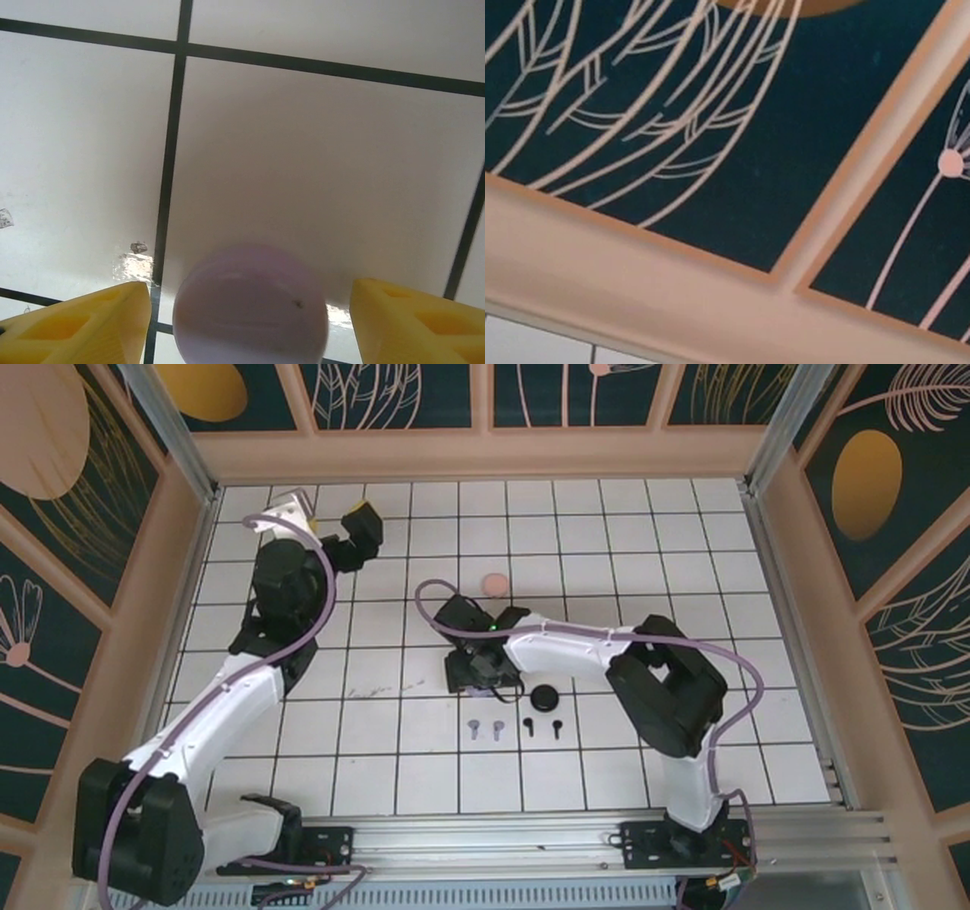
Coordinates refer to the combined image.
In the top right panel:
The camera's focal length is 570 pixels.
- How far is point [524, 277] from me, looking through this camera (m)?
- The camera is 0.507m from point [524, 277].
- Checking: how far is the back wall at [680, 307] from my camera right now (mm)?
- About 542mm from the camera.
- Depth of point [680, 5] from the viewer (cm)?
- Maybe 42.2cm.
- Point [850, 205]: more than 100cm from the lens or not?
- nope
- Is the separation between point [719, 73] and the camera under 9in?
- nope
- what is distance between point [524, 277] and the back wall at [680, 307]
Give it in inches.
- I'd say 5.8in.
